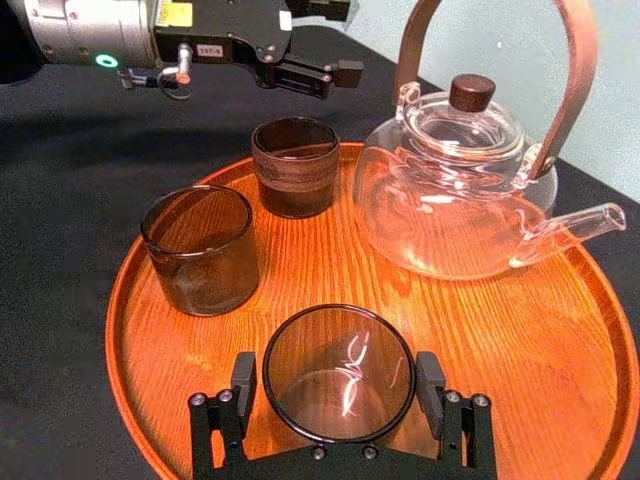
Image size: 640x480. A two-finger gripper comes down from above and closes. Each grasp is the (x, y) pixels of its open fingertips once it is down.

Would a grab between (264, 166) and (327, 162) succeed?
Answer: No

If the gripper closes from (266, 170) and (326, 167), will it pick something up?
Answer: No

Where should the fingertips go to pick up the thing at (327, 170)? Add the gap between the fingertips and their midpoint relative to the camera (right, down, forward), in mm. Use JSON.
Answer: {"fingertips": [[243, 170], [349, 167]], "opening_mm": 90, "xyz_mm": [-22, -66, 335]}

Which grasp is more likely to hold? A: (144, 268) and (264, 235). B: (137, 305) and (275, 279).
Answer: A

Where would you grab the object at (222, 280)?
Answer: [[136, 269], [271, 235]]

